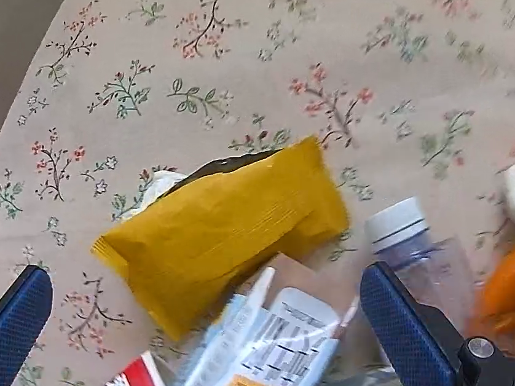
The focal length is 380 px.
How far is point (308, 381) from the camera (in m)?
0.143
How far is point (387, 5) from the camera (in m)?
0.243
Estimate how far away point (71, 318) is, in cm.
23.6
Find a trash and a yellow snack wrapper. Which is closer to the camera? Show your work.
Trash: at (245, 385), depth: about 14.4 cm
Yellow snack wrapper: at (204, 235), depth: about 18.8 cm
Compare the depths: 14.4 < 18.8
Closer: trash
